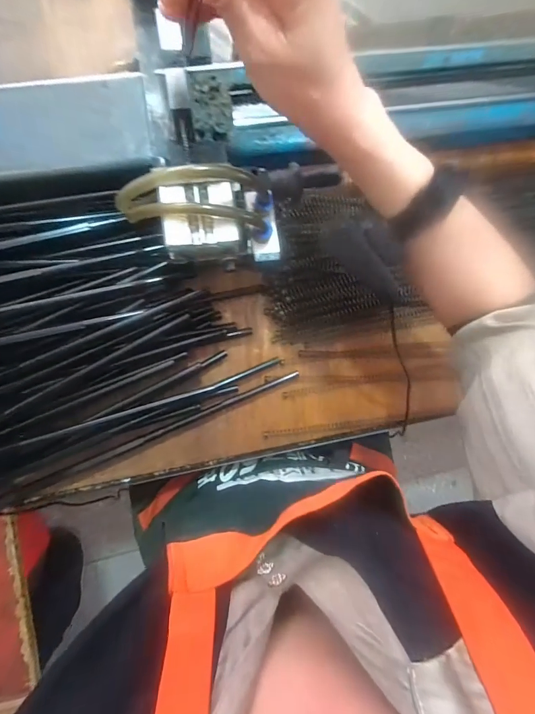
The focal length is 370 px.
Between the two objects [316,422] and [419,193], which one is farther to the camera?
[316,422]

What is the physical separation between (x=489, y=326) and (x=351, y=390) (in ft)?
0.610

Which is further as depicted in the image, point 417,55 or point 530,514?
point 417,55

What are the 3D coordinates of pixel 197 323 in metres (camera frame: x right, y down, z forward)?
(-0.078, -0.038, 0.411)

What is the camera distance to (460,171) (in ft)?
1.501

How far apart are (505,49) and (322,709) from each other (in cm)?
51.7

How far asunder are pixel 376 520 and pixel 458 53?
1.391ft

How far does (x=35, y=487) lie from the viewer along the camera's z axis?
0.391 meters

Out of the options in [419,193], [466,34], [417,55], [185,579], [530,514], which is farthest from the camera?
[466,34]

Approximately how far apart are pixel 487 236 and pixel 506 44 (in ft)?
0.743

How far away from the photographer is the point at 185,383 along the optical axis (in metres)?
0.417

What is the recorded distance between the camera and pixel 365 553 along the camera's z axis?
25.7cm

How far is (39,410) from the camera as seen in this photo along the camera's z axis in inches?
14.49

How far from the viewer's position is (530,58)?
1.177 ft

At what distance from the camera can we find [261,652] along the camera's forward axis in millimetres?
174

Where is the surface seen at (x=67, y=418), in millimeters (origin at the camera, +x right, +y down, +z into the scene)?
(-208, 64, 384)

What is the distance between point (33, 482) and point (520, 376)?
45.3 cm

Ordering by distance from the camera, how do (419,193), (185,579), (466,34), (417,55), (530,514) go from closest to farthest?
(530,514)
(185,579)
(419,193)
(417,55)
(466,34)

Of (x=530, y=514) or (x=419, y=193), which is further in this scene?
(x=419, y=193)

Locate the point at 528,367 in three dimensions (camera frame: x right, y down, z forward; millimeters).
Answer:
(171, 7, 243)

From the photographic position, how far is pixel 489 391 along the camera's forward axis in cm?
25.3

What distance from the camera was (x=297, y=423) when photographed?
431mm

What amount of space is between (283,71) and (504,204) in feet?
1.328
